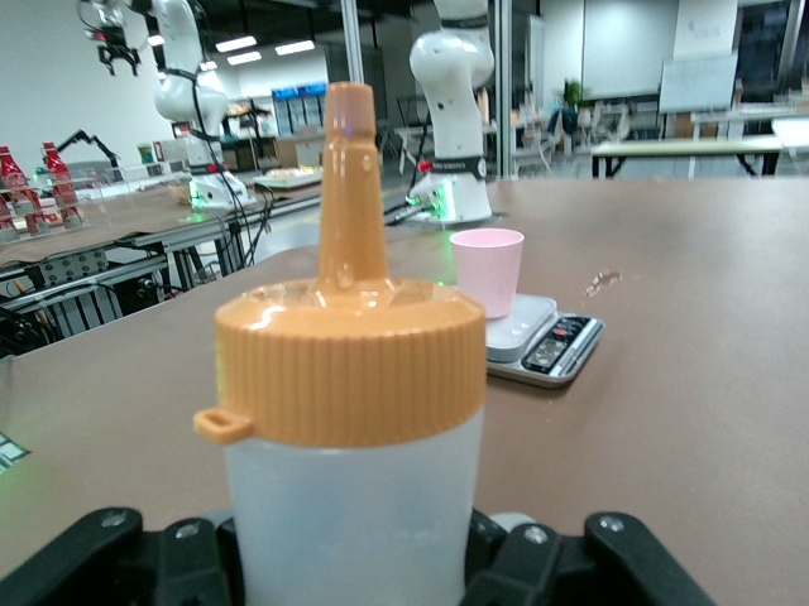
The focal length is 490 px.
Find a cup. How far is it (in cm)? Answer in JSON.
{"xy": [487, 253], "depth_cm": 48.0}
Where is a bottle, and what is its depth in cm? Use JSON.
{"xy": [346, 419], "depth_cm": 8.2}
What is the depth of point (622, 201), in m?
1.233
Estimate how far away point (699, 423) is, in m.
0.388
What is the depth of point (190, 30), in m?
1.542
